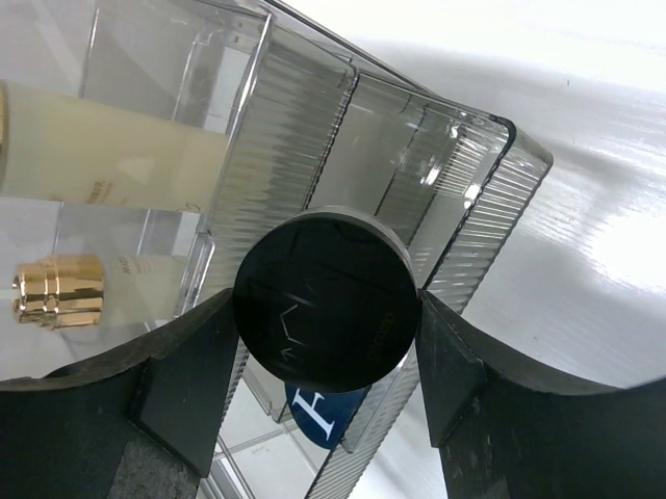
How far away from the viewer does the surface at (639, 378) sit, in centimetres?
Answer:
Approximately 19.6 centimetres.
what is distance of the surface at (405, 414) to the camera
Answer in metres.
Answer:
Approximately 0.285 metres.
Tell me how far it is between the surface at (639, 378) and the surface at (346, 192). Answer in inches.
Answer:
Approximately 6.7 inches.
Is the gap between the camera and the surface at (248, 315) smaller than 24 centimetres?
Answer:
Yes.
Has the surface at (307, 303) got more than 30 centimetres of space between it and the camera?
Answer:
No.
